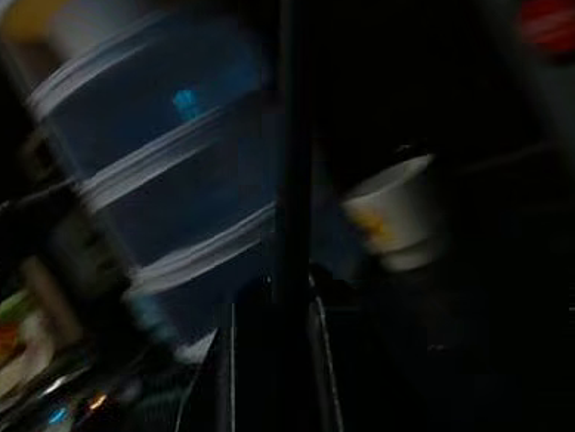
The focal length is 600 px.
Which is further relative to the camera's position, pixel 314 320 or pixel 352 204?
pixel 352 204

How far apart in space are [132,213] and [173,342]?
14.2 cm

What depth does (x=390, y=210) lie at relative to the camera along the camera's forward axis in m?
0.547

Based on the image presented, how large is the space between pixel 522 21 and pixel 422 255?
270 millimetres

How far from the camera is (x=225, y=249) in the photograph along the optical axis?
21.89 inches

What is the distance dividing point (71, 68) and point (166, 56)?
93 millimetres

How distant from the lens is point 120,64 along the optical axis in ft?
1.846

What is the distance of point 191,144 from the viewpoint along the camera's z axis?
55.9cm

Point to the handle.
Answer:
(288, 135)

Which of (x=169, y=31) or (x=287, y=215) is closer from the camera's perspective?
(x=287, y=215)

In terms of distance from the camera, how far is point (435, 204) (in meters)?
0.571

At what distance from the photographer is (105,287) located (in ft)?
2.723

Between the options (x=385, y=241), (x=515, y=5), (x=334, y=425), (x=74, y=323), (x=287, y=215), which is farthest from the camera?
(x=74, y=323)

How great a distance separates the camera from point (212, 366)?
0.262 feet

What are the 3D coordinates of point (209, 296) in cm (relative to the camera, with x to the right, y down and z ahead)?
(-7.8, 7.9, 58.5)

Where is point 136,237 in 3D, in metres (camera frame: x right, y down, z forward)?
(-0.155, 0.021, 0.600)

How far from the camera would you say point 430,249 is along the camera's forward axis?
0.555 m

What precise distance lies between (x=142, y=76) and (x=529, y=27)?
1.241ft
